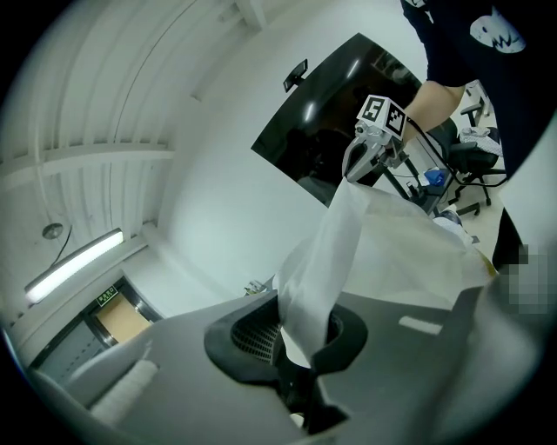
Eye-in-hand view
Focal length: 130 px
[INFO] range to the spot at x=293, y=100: 58 centimeters
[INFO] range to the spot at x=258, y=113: 98 centimeters
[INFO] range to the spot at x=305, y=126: 62 centimeters
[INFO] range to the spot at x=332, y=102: 55 centimeters
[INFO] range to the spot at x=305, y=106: 58 centimeters
